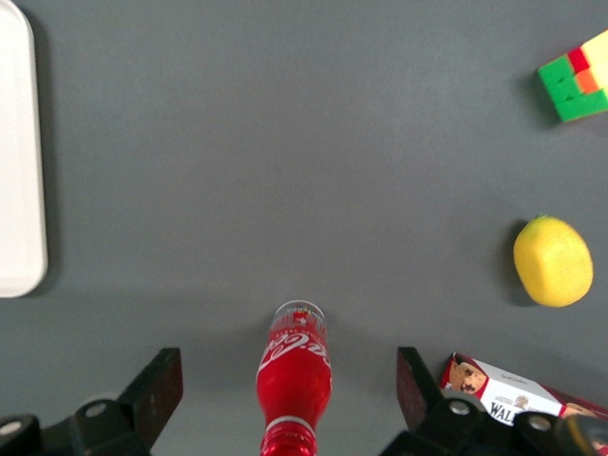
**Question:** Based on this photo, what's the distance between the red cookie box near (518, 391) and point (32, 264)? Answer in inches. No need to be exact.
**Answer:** 18 inches

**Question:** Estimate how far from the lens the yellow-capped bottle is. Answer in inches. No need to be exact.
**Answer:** not in the image

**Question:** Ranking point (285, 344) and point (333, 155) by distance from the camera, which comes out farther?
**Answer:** point (333, 155)

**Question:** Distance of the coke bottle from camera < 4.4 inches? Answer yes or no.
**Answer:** no

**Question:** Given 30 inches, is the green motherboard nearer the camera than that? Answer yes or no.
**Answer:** can't see any green motherboard

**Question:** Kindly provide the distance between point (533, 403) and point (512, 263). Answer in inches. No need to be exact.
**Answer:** 5 inches

